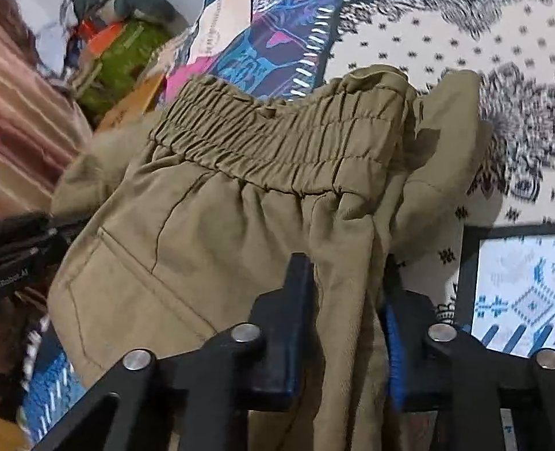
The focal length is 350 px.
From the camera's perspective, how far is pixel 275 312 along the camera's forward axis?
91mm

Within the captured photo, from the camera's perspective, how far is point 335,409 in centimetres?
8.6

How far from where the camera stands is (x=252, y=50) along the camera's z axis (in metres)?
0.31

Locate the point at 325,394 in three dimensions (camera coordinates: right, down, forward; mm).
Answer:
(11, 47, 89)

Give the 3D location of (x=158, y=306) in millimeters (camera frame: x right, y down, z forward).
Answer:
(-53, 36, 149)

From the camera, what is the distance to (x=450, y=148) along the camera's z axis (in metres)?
0.13

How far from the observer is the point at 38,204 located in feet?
4.70

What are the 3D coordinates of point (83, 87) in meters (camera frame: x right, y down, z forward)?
(-0.998, -0.636, 1.491)

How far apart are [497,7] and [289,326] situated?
0.852 feet

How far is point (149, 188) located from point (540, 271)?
0.19 m

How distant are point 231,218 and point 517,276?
0.12 meters

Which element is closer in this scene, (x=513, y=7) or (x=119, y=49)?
(x=513, y=7)

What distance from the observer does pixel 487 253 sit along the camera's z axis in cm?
12.6

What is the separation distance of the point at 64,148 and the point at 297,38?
5.654 feet

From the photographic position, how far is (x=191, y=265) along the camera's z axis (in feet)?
0.49

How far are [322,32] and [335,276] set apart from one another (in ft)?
0.73

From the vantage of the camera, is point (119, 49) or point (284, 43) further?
point (119, 49)

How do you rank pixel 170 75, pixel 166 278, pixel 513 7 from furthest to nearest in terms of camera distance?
pixel 170 75 → pixel 513 7 → pixel 166 278

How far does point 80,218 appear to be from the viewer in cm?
23.3

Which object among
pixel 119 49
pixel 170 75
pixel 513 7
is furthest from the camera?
pixel 119 49

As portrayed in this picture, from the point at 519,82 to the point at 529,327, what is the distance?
0.14 meters

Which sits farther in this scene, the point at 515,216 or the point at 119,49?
the point at 119,49

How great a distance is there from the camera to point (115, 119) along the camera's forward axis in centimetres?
91.5
